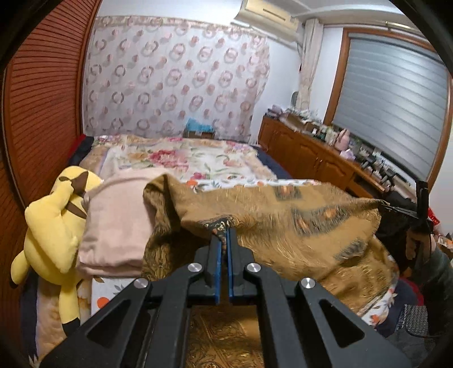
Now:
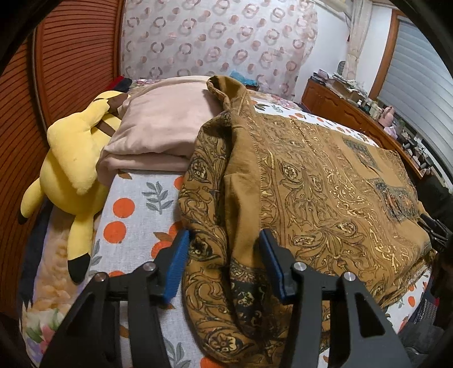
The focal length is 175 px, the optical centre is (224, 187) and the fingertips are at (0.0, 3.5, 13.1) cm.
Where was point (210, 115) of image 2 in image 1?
[149, 228]
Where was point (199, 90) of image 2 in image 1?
[141, 194]
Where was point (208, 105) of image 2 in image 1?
[148, 215]
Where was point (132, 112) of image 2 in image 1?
[93, 220]
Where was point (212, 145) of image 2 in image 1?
[152, 259]
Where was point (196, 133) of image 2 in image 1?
[141, 251]
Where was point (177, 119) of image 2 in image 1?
[125, 237]
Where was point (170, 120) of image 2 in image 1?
[120, 236]
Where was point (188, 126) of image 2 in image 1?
[134, 245]
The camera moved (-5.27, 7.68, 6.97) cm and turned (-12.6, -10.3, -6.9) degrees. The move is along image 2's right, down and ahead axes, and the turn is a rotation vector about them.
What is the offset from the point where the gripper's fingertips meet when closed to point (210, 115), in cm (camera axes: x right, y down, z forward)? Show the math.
Same point in image 1: (149, 228)
Lens distortion: too large to triangulate
Depth by eye: about 18.7 cm
Right of the camera: about -1.6 cm
Down from the camera: about -8.3 cm
Offset = (right, down, depth) - fingertips = (-1.6, -8.3, 18.7) - (0.0, 3.5, 13.1) = (-1.6, -11.8, 5.6) cm
Between the fingers? no
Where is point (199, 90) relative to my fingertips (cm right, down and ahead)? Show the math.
Same point in image 1: (141, 194)
Lens distortion: too large to triangulate
Depth by eye: about 22.7 cm
Right of the camera: about -3.7 cm
Down from the camera: about -14.3 cm
Offset = (right, down, depth) - fingertips = (-3.7, -14.3, 22.7) - (0.0, 3.5, 13.1) = (-3.7, -17.8, 9.6) cm
Between the fingers? no
